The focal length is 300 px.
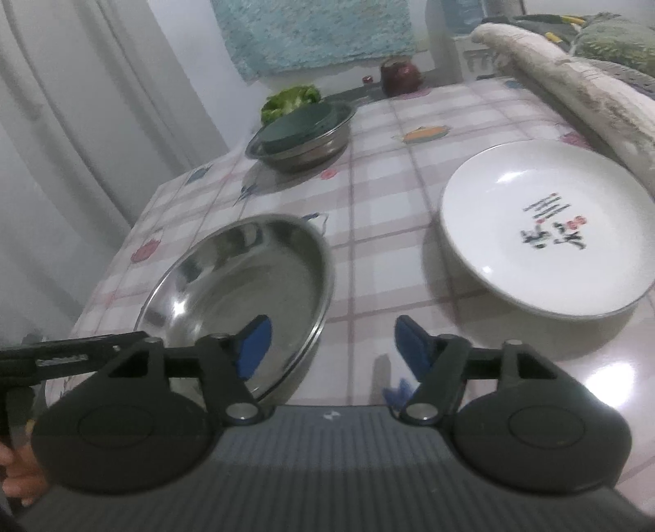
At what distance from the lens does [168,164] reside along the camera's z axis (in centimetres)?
155.3

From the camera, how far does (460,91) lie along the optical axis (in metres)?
0.433

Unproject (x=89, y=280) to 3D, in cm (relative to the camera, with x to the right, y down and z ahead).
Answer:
(-105.3, 13.3, 101.8)

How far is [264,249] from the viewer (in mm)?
280

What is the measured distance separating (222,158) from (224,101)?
1.446 meters

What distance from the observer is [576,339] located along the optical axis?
135 mm

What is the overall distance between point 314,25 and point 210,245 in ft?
6.421

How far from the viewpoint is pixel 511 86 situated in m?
0.398

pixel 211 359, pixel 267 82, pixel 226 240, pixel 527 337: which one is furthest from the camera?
pixel 267 82

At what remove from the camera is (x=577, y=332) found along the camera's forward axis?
0.450 ft

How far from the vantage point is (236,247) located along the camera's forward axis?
28.7cm

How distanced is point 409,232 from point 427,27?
6.524ft

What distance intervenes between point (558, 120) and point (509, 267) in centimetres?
27.8

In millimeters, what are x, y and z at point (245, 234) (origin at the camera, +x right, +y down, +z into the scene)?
(-82, -15, 283)

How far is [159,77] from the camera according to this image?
4.444 ft

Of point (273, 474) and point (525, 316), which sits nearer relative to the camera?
point (273, 474)

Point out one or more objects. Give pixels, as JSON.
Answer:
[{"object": "rolled pale cushion", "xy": [581, 94]}]

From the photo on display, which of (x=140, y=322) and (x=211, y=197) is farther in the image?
(x=211, y=197)
